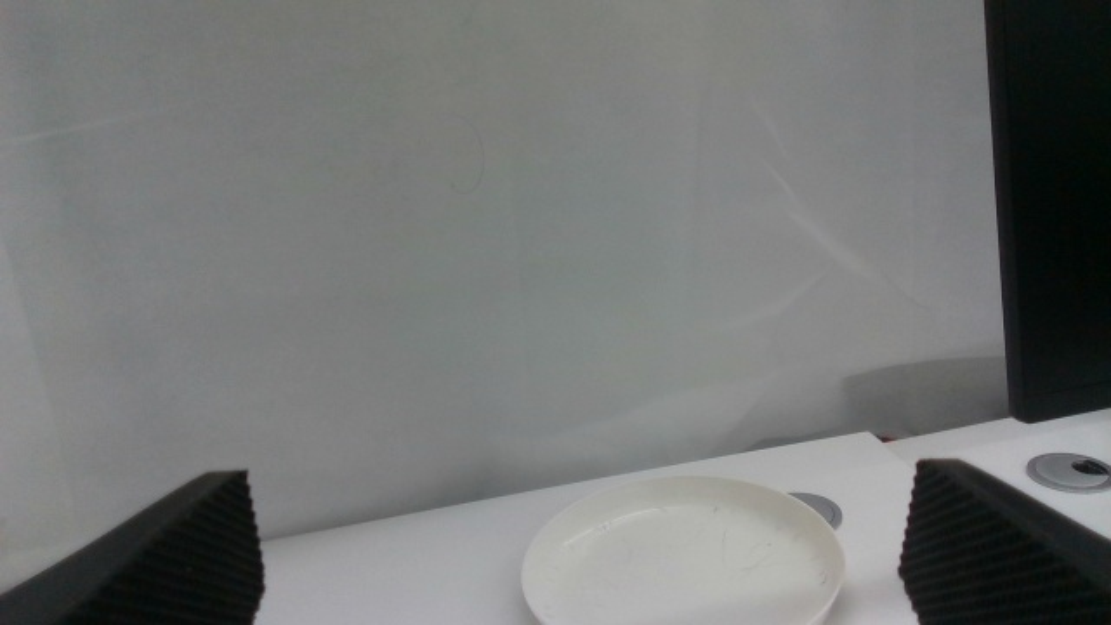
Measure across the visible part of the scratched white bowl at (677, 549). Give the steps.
True span ~ 18.8 cm
Edges: (528, 550), (841, 550)
Span in the image = 841 - 528 = 313 px
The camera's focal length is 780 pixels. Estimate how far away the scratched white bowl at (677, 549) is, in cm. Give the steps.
Distance from the camera = focal length * true span / span in the image = 780 * 18.8 / 313 = 46.8 cm
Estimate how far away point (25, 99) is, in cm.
50.5
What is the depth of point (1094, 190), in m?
0.41
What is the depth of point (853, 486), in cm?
56.3
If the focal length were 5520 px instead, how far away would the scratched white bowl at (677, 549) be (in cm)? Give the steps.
Distance from the camera = focal length * true span / span in the image = 5520 * 18.8 / 313 = 331.6 cm
